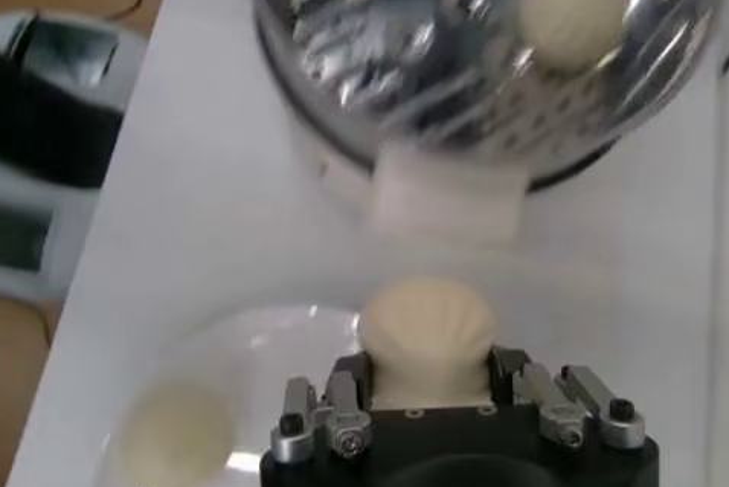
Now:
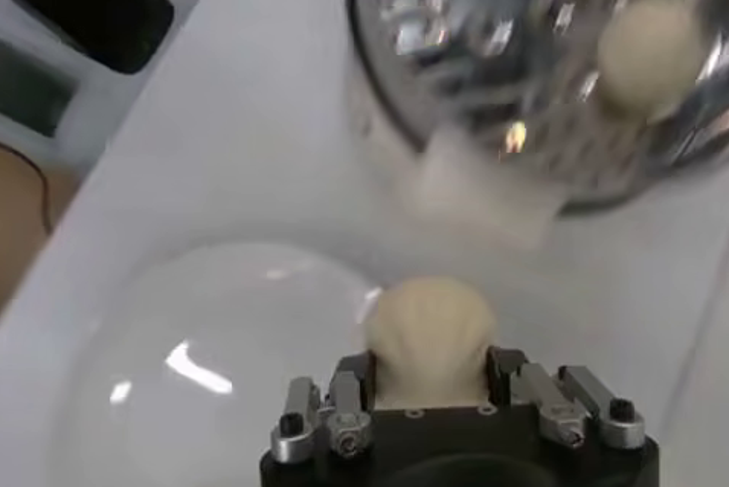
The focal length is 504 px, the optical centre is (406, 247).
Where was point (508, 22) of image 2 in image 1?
[427, 23]
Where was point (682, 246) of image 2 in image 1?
[670, 192]
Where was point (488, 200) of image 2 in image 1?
[451, 197]
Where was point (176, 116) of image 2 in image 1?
[137, 212]
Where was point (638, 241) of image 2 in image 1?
[625, 200]
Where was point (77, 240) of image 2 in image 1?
[69, 361]
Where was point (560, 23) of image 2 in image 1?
[476, 8]
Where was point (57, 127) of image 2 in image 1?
[40, 260]
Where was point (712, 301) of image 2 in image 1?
[718, 236]
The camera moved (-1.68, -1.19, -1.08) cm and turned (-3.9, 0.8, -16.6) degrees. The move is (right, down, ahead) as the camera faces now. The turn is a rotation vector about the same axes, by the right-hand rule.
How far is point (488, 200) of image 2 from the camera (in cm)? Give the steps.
In image 1: (451, 197)
Lens distortion: small
With the camera's turn undone = (451, 197) rotated by (3.9, -0.8, 16.6) degrees = (462, 177)
Shift in x = 462 - 488 = -26 px
Pixels from centre = 462 - 406 = 56 px
Depth = (focal length * move right - pixels from centre * move ahead) / shift = (504 * (-1.68) - 56 * (-1.08)) / (-26) = (-846.72 - (-60.48)) / (-26) = -786.24 / (-26) = 30.2 cm
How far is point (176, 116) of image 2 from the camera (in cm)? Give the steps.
In image 1: (137, 212)
Lens distortion: small
With the camera's turn undone = (137, 212) rotated by (3.9, -0.8, 16.6) degrees = (151, 99)
Shift in x = 151 - 176 = -25 px
Pixels from centre = 151 - 406 = -255 px
Depth = (focal length * move right - pixels from centre * move ahead) / shift = (504 * (-1.68) - (-255) * (-1.08)) / (-25) = (-846.72 - 275.4) / (-25) = -1122.12 / (-25) = 44.9 cm
